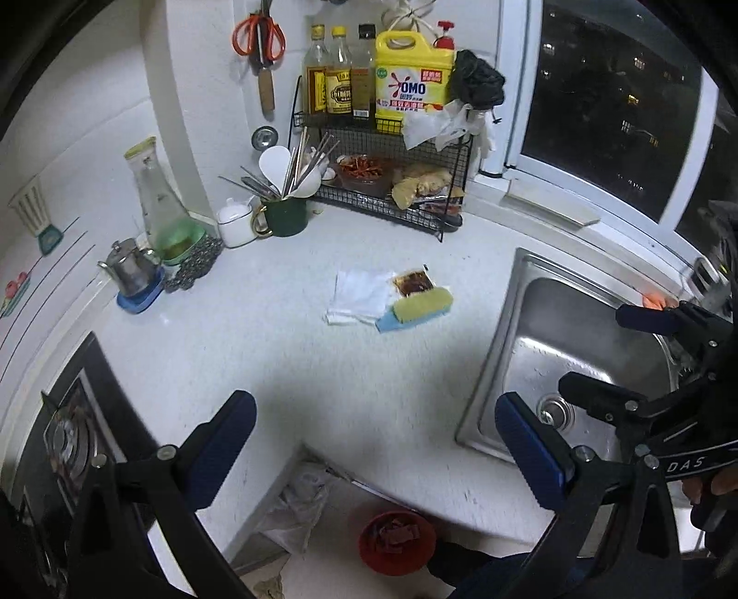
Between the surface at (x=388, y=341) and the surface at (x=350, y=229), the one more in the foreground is the surface at (x=388, y=341).
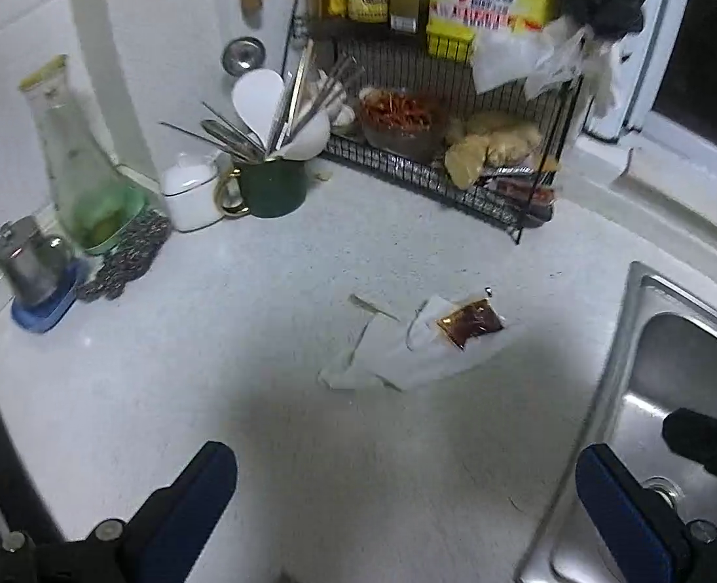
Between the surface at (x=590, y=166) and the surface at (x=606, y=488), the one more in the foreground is the surface at (x=606, y=488).
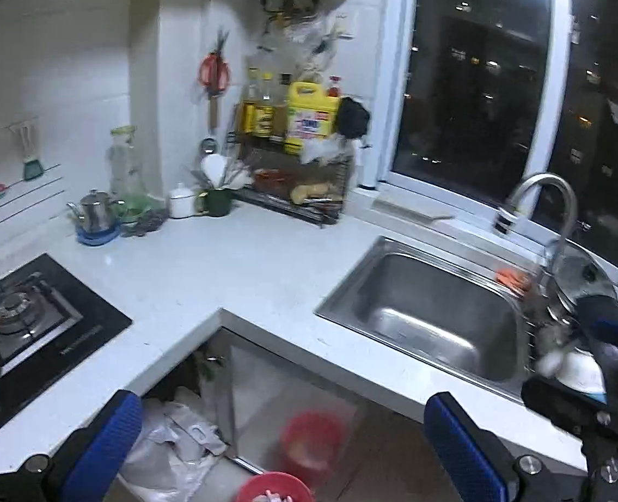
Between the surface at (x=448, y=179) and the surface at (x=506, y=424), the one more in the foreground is the surface at (x=506, y=424).
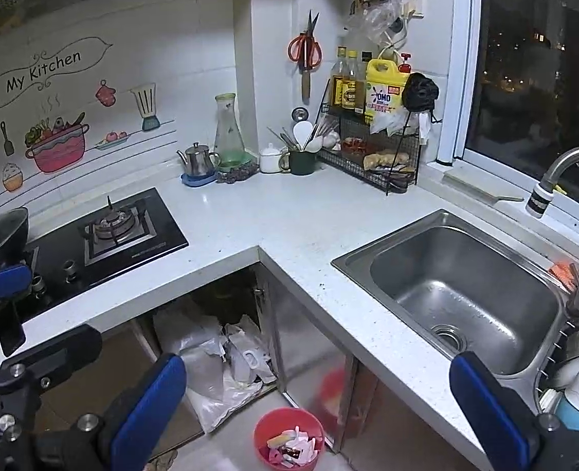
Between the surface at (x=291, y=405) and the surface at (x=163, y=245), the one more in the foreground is the surface at (x=163, y=245).
